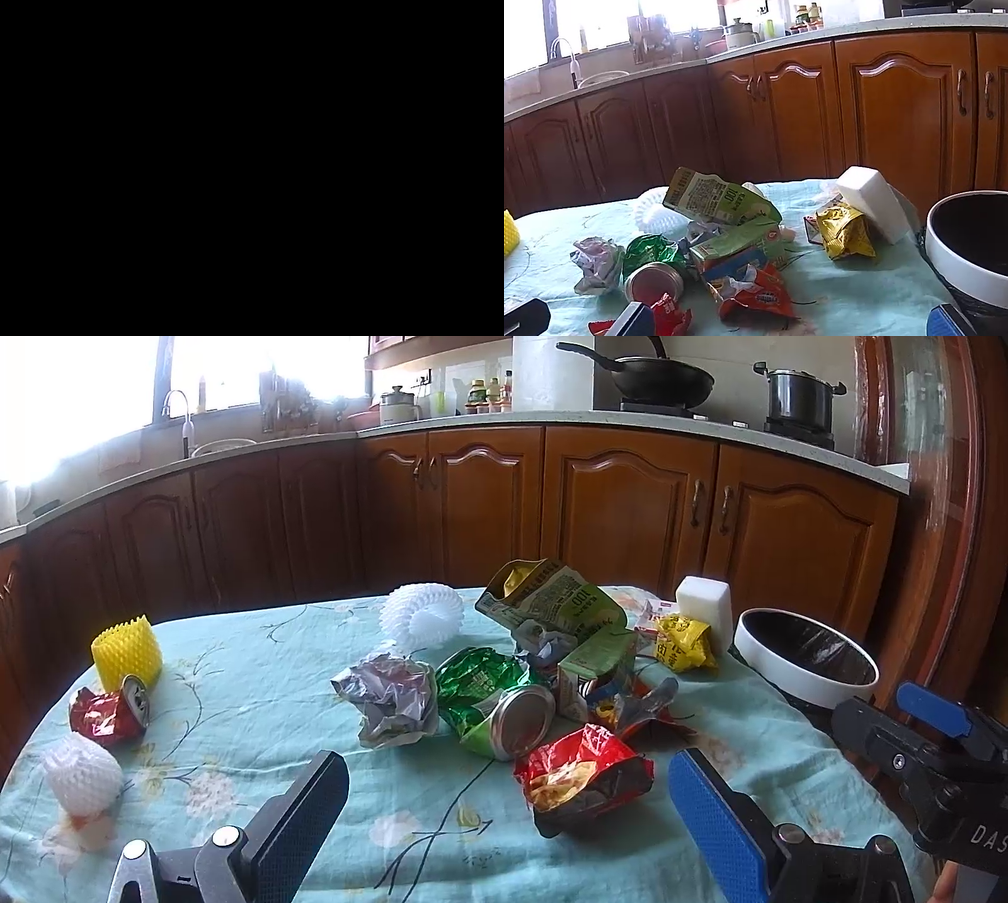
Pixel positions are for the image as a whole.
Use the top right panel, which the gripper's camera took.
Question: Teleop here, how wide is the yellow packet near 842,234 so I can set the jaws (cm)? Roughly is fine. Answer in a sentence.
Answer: The yellow packet near 842,234 is roughly 5 cm across.

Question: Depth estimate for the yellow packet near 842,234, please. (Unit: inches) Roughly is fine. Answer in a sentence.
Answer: The yellow packet near 842,234 is at a depth of 12 in.

